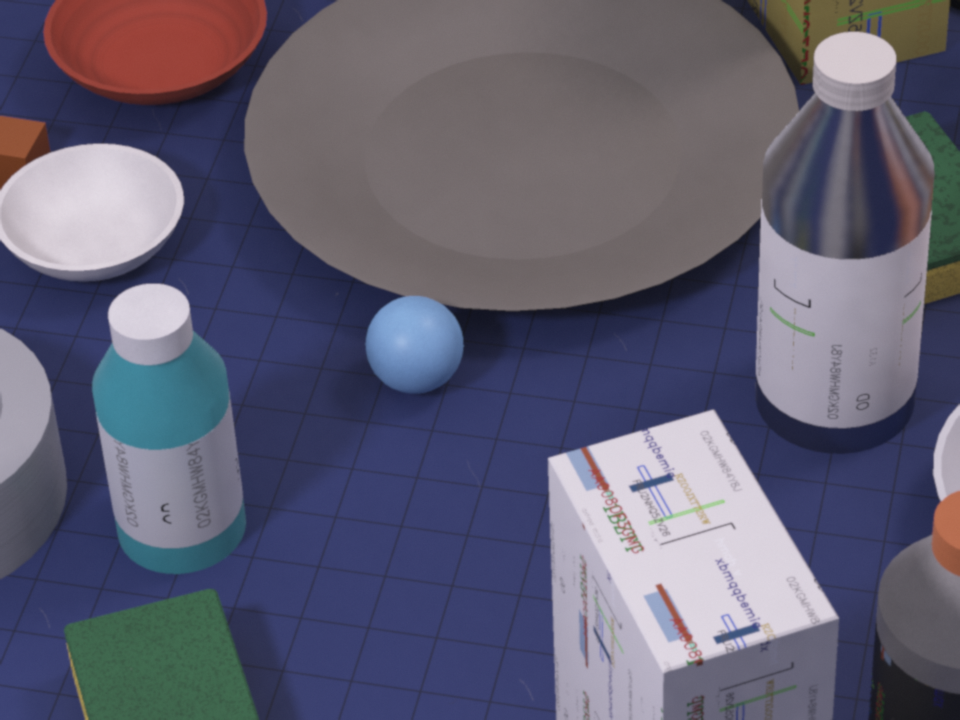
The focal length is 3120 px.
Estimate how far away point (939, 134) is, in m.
1.349
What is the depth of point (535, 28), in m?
1.440
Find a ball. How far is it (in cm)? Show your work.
Pixel: (414, 344)
Edges: (414, 296), (414, 393)
Size in pixels = 393 - 296 = 97 px
Physical size ≈ 3.9 cm
Distance from the camera = focal length * physical size / size in pixels = 3120 * 3.9 / 97 = 125.4 cm
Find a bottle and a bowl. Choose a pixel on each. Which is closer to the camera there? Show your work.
Bottle: at (843, 257), depth ≈ 117.7 cm
Bowl: at (153, 45), depth ≈ 144.8 cm
Depths: 117.7 < 144.8
Closer to the camera: bottle
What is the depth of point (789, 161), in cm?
117.3
